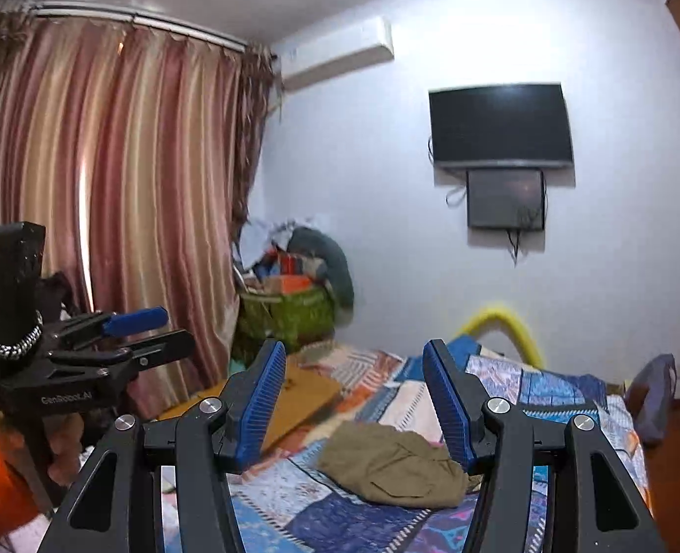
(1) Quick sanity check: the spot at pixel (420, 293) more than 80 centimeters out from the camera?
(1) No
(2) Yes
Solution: 2
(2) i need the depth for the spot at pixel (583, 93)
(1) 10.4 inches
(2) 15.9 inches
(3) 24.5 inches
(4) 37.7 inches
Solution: 4
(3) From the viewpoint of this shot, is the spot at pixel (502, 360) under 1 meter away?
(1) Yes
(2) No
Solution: 1
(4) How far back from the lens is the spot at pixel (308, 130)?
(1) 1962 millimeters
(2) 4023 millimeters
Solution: 1
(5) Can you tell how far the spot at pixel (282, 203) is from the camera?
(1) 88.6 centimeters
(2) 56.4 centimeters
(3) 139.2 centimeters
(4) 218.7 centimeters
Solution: 4
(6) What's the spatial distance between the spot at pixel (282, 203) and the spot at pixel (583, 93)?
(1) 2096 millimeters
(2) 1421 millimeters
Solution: 1
